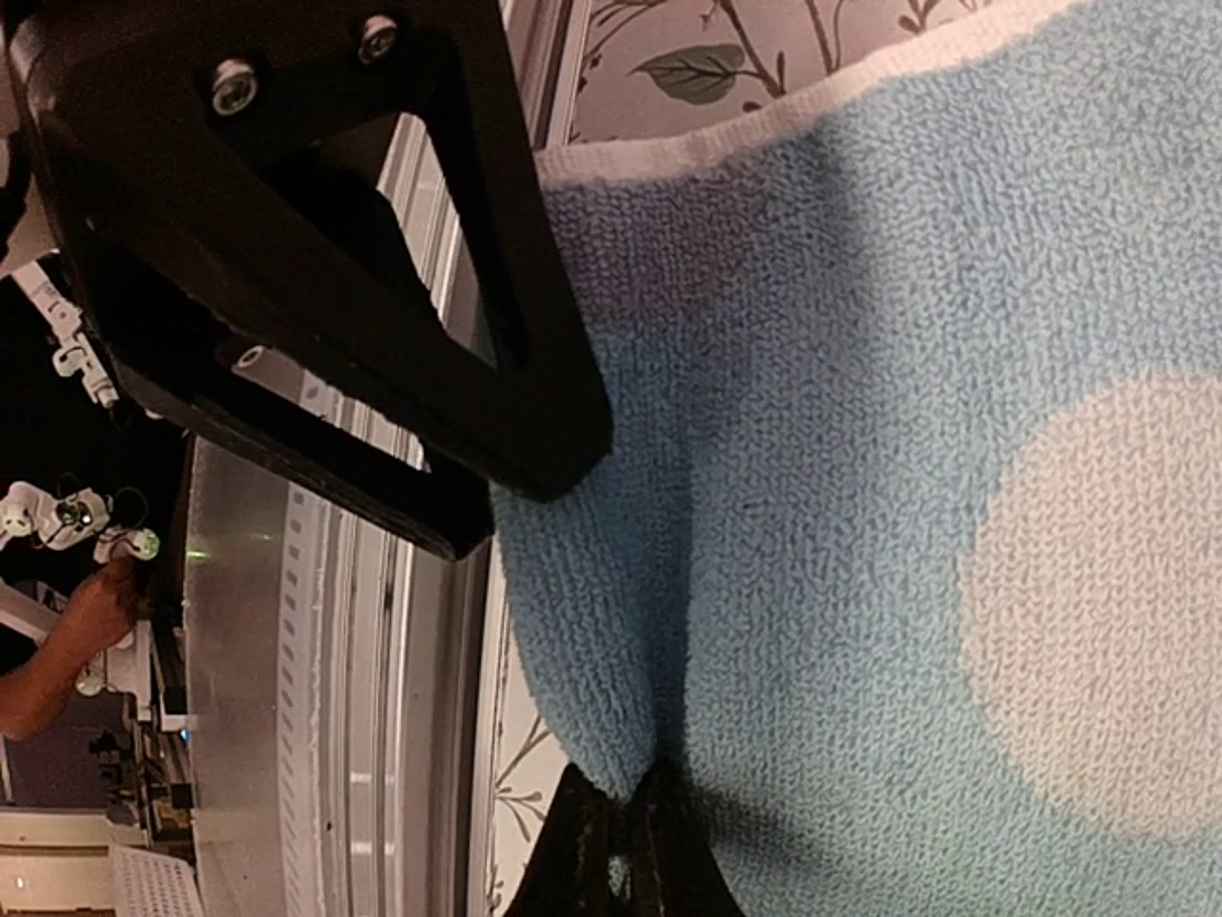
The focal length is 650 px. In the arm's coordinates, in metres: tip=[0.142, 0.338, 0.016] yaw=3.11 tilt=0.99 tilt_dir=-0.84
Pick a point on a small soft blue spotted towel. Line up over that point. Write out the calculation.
Small soft blue spotted towel: at (884, 572)
Spot straight below the gripper: (622, 787)
Error right in the image ~ 0.044 m
Error up in the image ~ 0.032 m
Image right, in the arm's axes = (cos(yaw), sin(yaw)) = (cos(3.11), sin(3.11)) = (-1.000, 0.032)
Image up, in the arm's axes = (-sin(yaw), cos(yaw)) = (-0.032, -1.000)
Move = error right * image right + error up * image up = 0.044 * (-1.000, 0.032) + 0.032 * (-0.032, -1.000) = (-0.045, -0.031) m
New position = tip + move = (0.142, 0.338) + (-0.045, -0.031) = (0.097, 0.307) m
Length of the move = sqrt((-0.045)**2 + (-0.031)**2) = 0.055 m
Lined up to begin with (within 0.02 m)? 0.055 >= 0.02, so no
